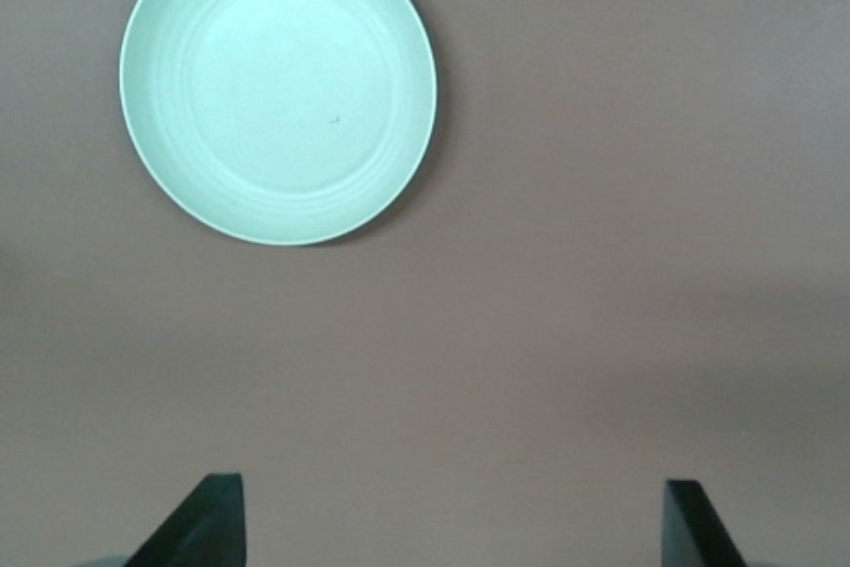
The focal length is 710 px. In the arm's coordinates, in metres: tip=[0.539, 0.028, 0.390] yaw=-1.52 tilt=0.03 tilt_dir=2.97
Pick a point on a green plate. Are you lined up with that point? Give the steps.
Green plate: pixel (278, 83)
Where the gripper would land: (491, 237)
Error right in the image ~ -0.155 m
Error up in the image ~ 0.117 m
Image right, in the arm's axes = (cos(yaw), sin(yaw)) = (cos(-1.52), sin(-1.52)) = (0.051, -0.999)
Image up, in the arm's axes = (-sin(yaw), cos(yaw)) = (0.999, 0.051)
Move = error right * image right + error up * image up = -0.155 * (0.051, -0.999) + 0.117 * (0.999, 0.051) = (0.109, 0.161) m
Target = tip + move = (0.539, 0.028) + (0.109, 0.161) = (0.648, 0.189) m
Length of the move = sqrt(0.109**2 + 0.161**2) = 0.194 m
Lined up (within 0.02 m)? 0.194 >= 0.02, so no
